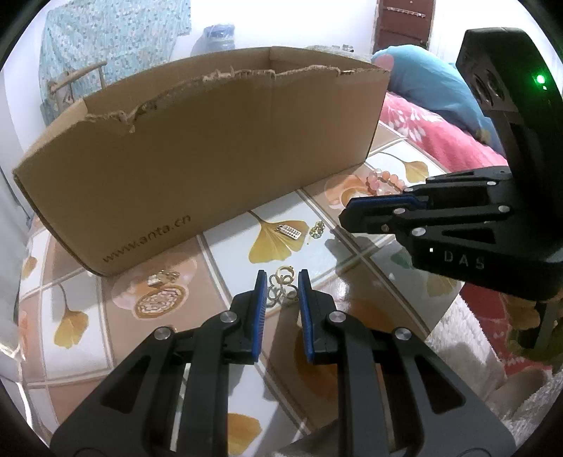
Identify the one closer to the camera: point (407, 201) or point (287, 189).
point (407, 201)
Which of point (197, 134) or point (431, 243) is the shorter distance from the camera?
point (431, 243)
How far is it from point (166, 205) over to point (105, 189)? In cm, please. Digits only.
4.3
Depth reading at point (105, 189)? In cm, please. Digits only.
8.7
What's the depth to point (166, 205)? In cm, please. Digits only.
12.3
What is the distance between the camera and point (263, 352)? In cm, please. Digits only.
10.7
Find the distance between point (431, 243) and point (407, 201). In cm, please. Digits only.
5.8
